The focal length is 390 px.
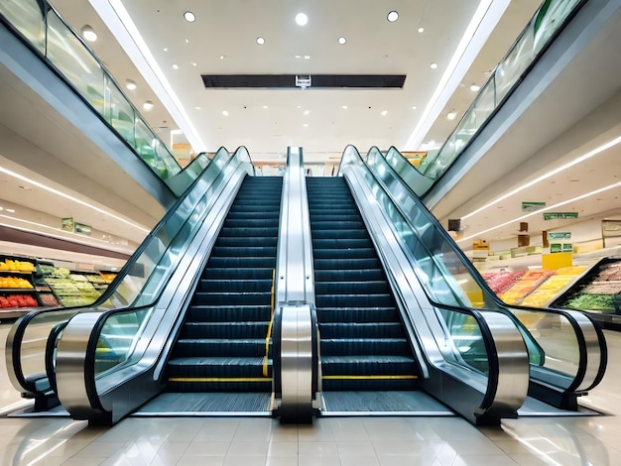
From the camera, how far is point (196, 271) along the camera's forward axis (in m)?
5.17

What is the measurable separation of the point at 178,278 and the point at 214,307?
0.66 m

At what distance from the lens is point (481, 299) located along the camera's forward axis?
3760 mm

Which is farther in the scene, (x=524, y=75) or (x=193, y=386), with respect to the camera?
(x=524, y=75)

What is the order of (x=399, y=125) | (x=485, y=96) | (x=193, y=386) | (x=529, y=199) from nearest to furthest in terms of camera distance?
(x=193, y=386)
(x=485, y=96)
(x=529, y=199)
(x=399, y=125)

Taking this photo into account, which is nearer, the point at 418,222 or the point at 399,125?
the point at 418,222

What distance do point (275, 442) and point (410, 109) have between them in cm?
1544

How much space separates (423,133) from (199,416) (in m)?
16.5

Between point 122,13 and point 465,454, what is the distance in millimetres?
12250

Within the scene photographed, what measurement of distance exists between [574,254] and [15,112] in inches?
600

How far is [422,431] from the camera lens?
2.85 meters

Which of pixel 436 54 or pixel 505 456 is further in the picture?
pixel 436 54

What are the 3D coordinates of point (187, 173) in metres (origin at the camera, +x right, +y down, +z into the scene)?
(-3.04, -1.49, 9.70)

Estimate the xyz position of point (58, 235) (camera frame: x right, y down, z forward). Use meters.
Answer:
(-11.62, 0.11, 18.00)

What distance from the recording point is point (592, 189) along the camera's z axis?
33.7 feet

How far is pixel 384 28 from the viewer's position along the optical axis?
10.9 meters

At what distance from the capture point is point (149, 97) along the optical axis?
531 inches

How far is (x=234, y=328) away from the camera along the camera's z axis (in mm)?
4398

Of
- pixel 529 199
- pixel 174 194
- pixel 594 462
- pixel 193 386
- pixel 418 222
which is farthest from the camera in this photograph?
pixel 529 199

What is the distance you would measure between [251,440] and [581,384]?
278 cm

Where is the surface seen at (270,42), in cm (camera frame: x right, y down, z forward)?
(-120, -570, 1167)

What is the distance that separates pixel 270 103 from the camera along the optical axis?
15.4 meters

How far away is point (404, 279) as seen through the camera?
4984 millimetres
